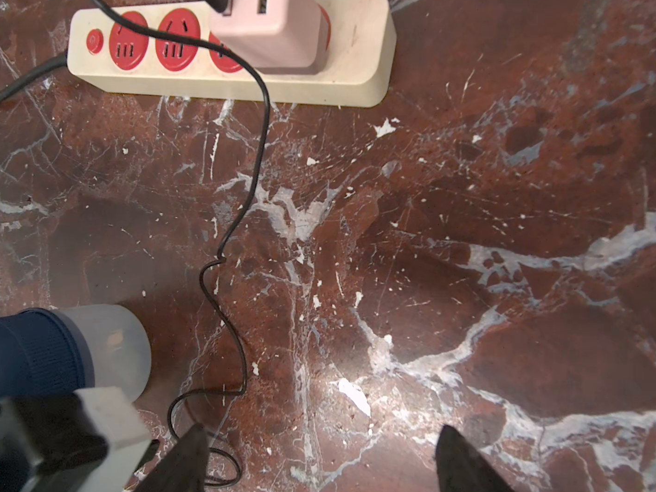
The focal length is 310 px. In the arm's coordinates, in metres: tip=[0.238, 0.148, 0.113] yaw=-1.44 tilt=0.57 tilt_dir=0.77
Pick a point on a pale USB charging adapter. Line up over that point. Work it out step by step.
Pale USB charging adapter: at (269, 22)
Where the gripper would land: (383, 344)
Gap right in the picture ~ -0.035 m
Gap up in the picture ~ 0.142 m
Picture right, in the arm's axes = (cos(yaw), sin(yaw)) = (cos(-1.44), sin(-1.44)) = (0.130, -0.991)
Picture up, in the arm's axes = (-sin(yaw), cos(yaw)) = (0.991, 0.130)
Move = gap right * picture right + gap up * picture up = -0.035 * (0.130, -0.991) + 0.142 * (0.991, 0.130) = (0.136, 0.053) m
New position = tip + move = (0.238, 0.148) + (0.136, 0.053) = (0.374, 0.201) m
Length of the move = sqrt(0.136**2 + 0.053**2) = 0.146 m
Already lined up (within 0.02 m)? 0.146 >= 0.02, so no
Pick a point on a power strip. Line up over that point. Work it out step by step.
Power strip: at (350, 81)
Where the gripper would land: (383, 344)
Gap right in the picture ~ -0.015 m
Gap up in the picture ~ 0.139 m
Picture right, in the arm's axes = (cos(yaw), sin(yaw)) = (cos(-1.44), sin(-1.44)) = (0.130, -0.991)
Picture up, in the arm's axes = (-sin(yaw), cos(yaw)) = (0.991, 0.130)
Move = gap right * picture right + gap up * picture up = -0.015 * (0.130, -0.991) + 0.139 * (0.991, 0.130) = (0.136, 0.033) m
New position = tip + move = (0.238, 0.148) + (0.136, 0.033) = (0.374, 0.181) m
Length of the move = sqrt(0.136**2 + 0.033**2) = 0.140 m
Already lined up (within 0.02 m)? 0.140 >= 0.02, so no
